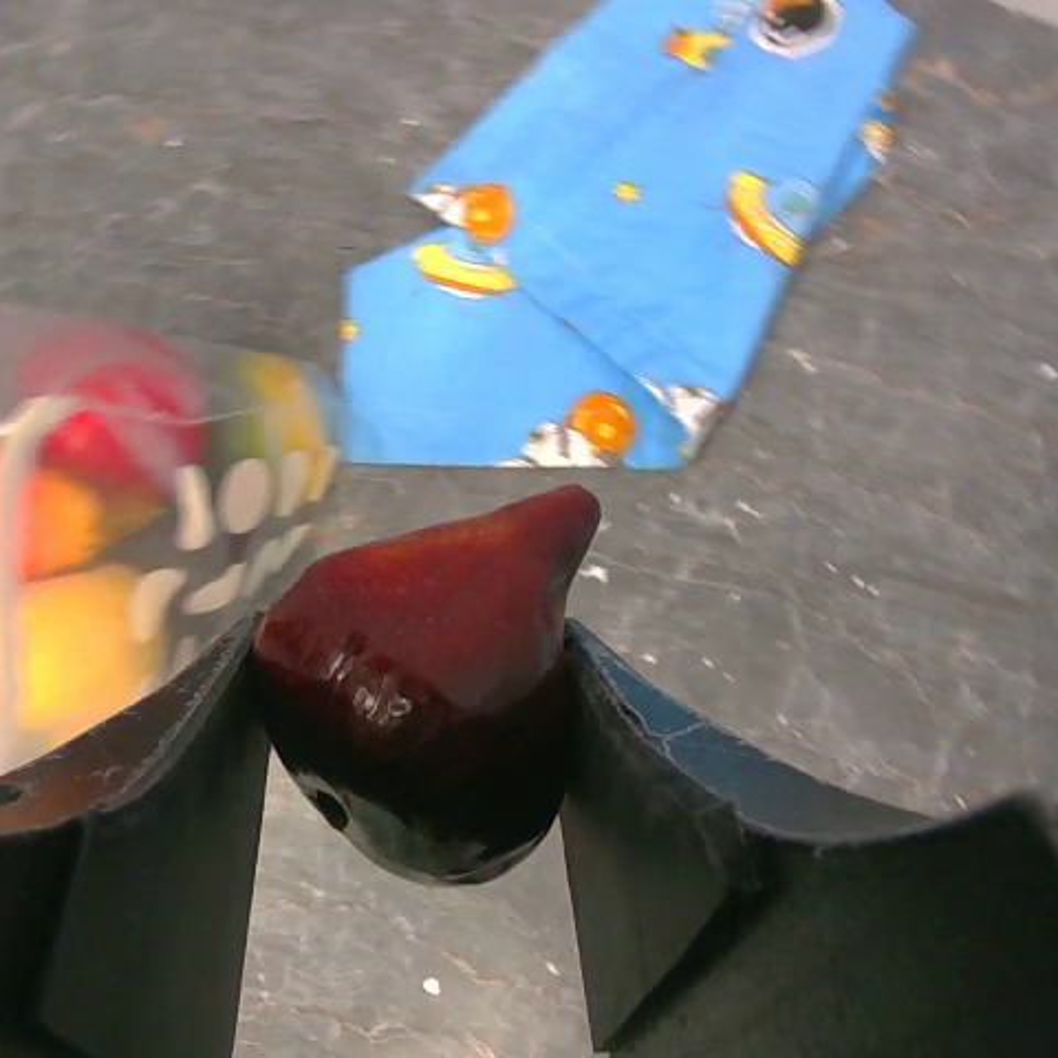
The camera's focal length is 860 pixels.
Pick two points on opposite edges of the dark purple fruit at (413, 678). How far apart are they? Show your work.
True size ≈ 5.1 cm
Opposite edges: (391, 871), (432, 528)
Size in the image = √((432 - 391)² + (871 - 528)²) = 345 px
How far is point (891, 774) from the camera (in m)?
0.38
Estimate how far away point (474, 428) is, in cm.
42.4
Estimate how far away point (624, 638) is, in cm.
40.1
